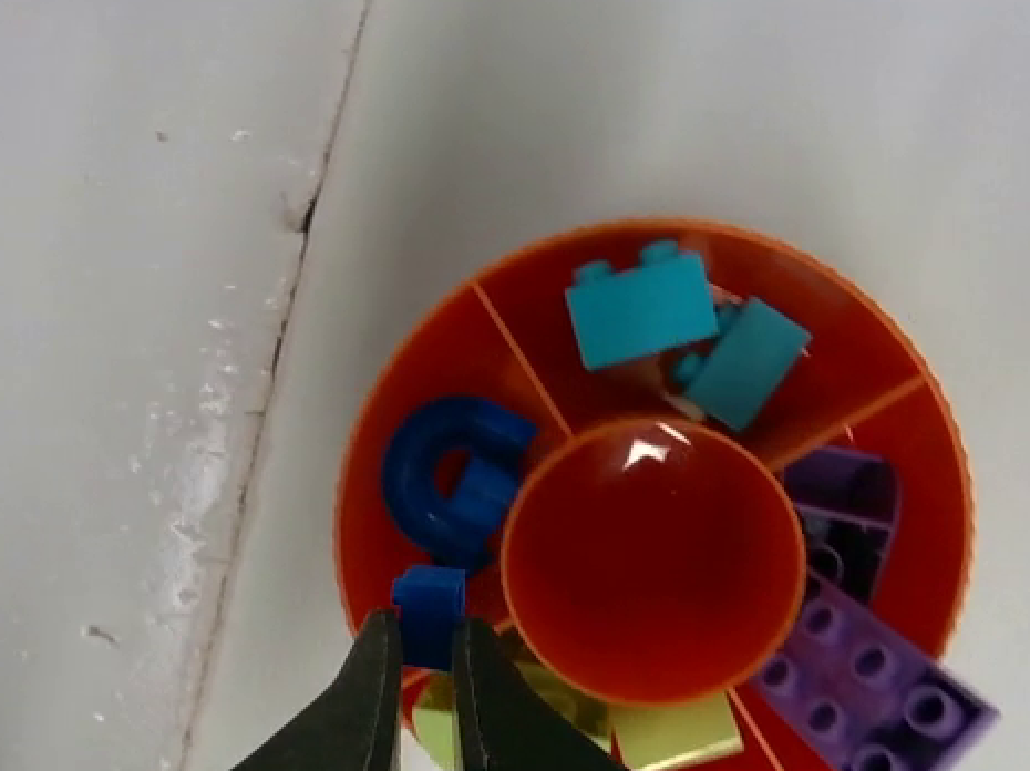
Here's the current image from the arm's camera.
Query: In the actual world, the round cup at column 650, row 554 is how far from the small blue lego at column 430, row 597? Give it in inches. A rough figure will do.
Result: 3
